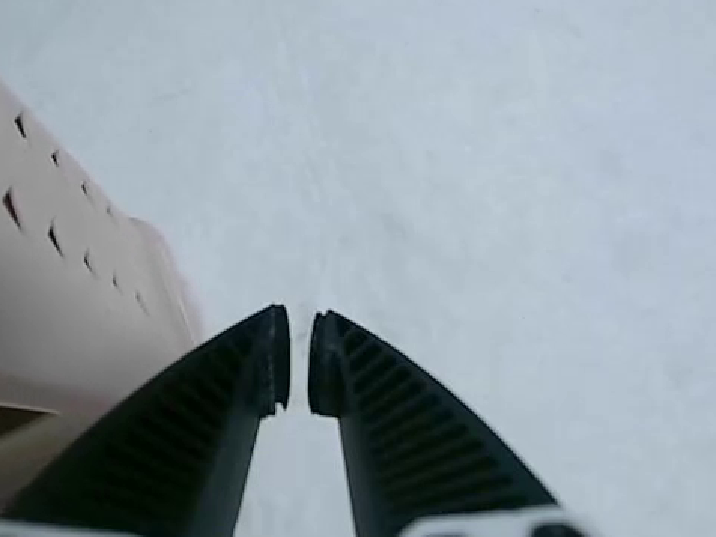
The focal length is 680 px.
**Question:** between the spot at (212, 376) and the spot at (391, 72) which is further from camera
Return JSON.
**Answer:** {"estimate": "spot at (391, 72)"}

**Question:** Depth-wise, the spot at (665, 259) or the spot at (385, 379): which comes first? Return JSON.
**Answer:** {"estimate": "spot at (385, 379)"}

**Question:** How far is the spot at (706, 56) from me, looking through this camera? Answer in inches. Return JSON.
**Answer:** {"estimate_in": 9.5}

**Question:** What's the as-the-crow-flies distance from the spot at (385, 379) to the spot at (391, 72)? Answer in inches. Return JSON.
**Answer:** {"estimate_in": 6.3}

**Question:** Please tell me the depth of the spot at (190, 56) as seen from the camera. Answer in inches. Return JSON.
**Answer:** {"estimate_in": 9.9}

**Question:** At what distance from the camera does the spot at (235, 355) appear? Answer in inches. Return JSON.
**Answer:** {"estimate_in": 4.7}

